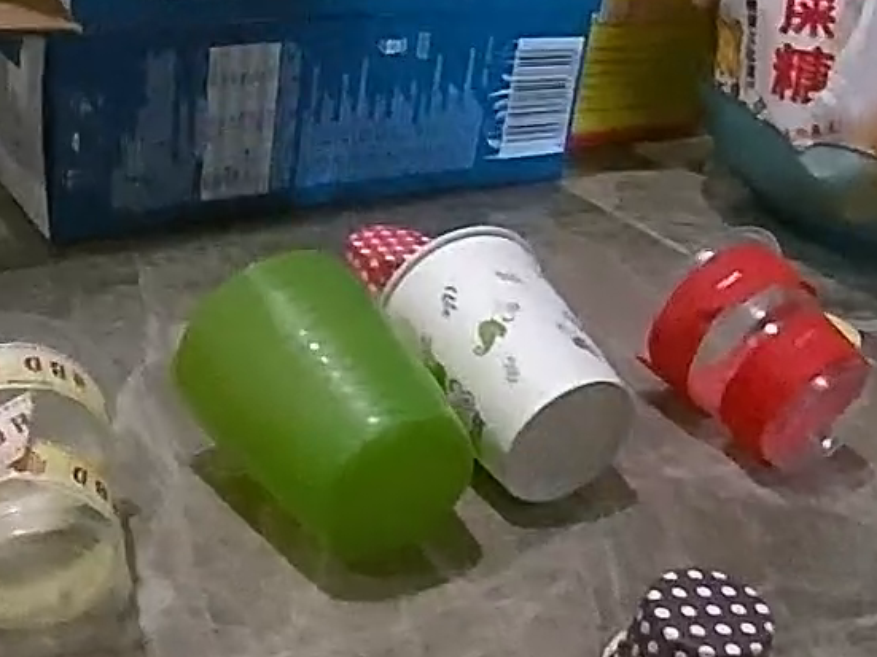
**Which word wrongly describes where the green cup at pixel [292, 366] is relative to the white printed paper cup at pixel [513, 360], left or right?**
right

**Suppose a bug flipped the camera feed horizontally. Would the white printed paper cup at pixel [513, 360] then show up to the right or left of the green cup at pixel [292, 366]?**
left

